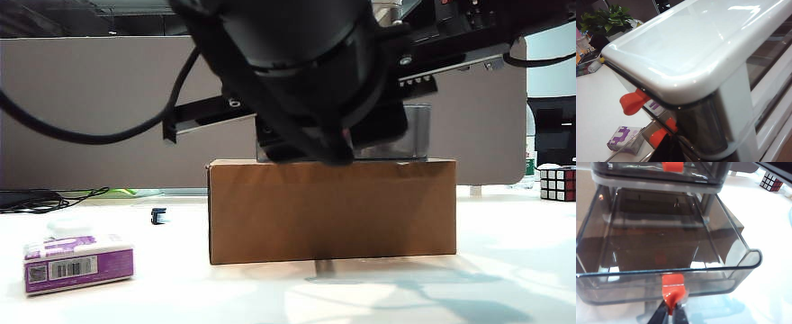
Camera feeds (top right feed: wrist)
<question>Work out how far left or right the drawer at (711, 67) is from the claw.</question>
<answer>0.7 inches right</answer>
